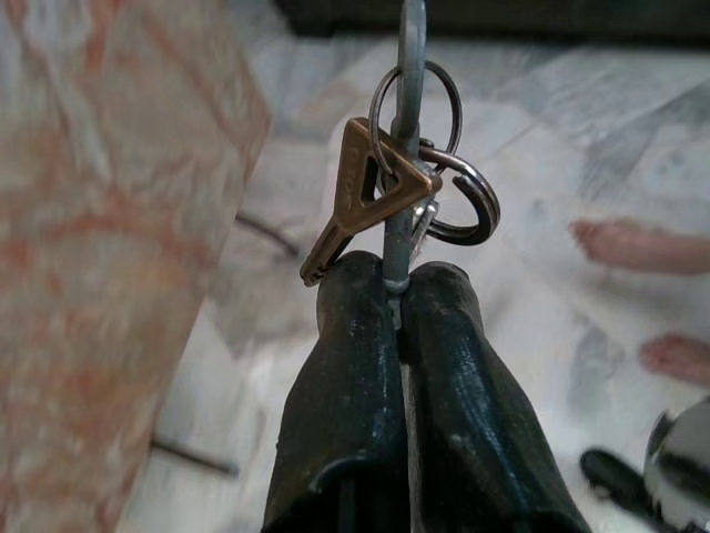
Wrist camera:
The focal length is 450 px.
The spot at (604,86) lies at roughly 1152 mm from the camera.
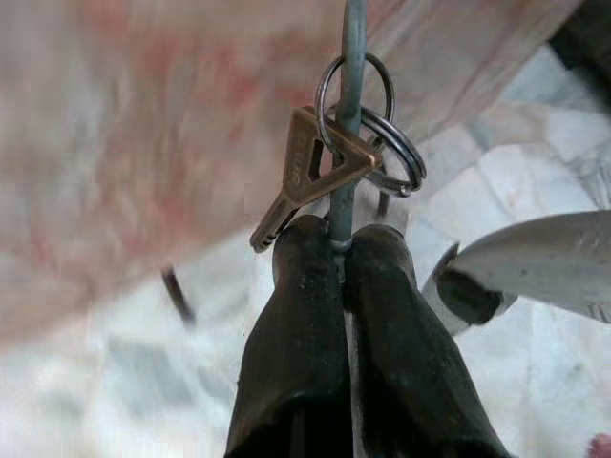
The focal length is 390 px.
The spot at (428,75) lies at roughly 463 mm from the camera.
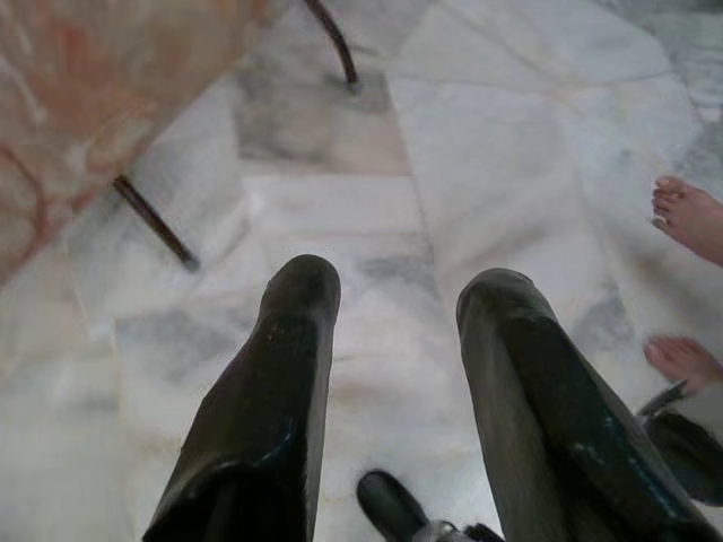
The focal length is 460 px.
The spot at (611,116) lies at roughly 940 mm from the camera.
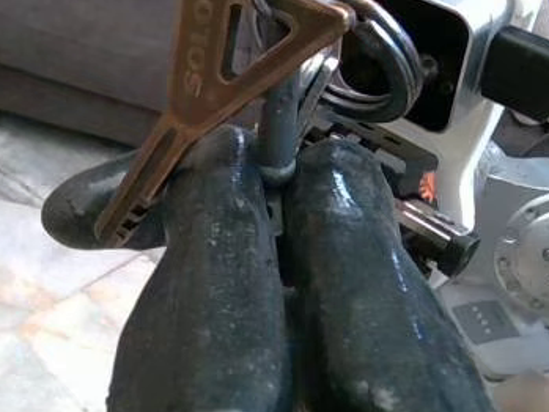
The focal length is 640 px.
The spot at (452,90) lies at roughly 177 mm from the camera.
